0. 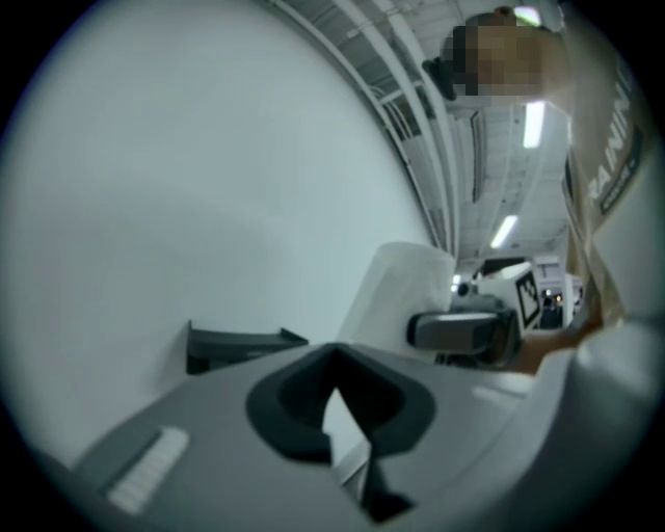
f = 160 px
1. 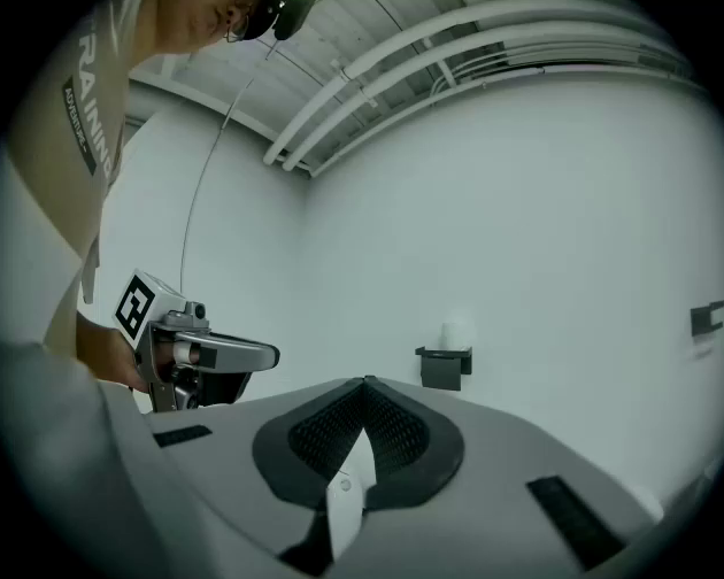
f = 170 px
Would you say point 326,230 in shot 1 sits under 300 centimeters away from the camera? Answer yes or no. Yes
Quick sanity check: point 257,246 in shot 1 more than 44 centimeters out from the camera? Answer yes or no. Yes
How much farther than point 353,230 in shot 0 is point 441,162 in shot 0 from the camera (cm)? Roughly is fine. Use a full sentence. Along the optical axis, point 441,162 in shot 0 is offset behind point 353,230 in shot 0 by 64 centimeters.
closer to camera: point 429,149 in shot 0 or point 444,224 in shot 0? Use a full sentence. Of point 429,149 in shot 0 and point 444,224 in shot 0, the shallower in depth is point 429,149 in shot 0.
